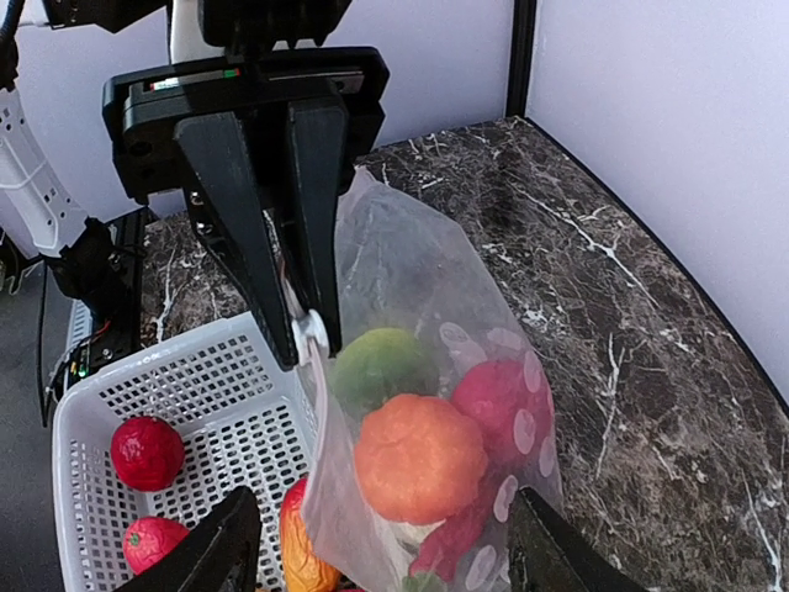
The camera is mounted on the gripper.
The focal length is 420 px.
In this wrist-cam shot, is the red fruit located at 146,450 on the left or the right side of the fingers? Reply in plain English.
To center on the red fruit located at 146,450, the arm must translate left.
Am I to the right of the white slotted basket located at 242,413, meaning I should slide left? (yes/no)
Yes
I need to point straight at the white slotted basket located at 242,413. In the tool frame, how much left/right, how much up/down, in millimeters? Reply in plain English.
In the gripper's own frame, pointing the fingers straight at the white slotted basket located at 242,413 calls for a shift of 145 mm left and 195 mm down.
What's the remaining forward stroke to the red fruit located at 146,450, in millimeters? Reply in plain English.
Along the tool axis, the red fruit located at 146,450 sits beyond the tool tip by 164 mm.
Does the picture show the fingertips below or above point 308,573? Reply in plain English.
The fingertips appear above point 308,573 in the picture.
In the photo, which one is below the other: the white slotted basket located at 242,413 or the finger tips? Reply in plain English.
In the photo, the finger tips are below the white slotted basket located at 242,413.
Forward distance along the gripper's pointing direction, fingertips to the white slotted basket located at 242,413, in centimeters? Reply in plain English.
The forward offset of the white slotted basket located at 242,413 from the gripper's fingertips along the gripper's axis is 25.1 cm.
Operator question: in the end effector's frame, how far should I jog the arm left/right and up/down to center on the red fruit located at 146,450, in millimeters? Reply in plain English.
To line the gripper up with the red fruit located at 146,450 in its own frame, it should move 210 mm left and 171 mm down.
